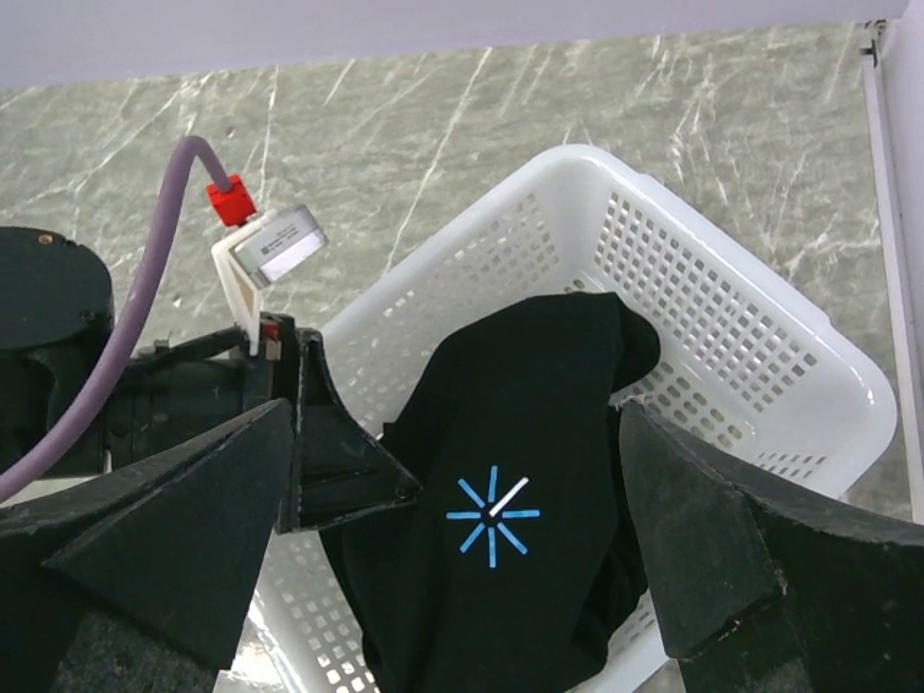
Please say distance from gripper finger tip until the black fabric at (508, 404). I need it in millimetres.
Approximately 184 mm.
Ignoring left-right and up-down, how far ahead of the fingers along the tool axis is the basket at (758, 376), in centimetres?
Estimated 13 cm.
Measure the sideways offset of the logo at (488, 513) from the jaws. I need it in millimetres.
Looks like 13 mm right.
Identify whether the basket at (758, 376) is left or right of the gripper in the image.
Hmm, right.
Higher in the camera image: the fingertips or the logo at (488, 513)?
In the camera image, the fingertips appear higher than the logo at (488, 513).
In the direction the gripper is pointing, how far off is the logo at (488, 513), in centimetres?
I'd say 4 cm.
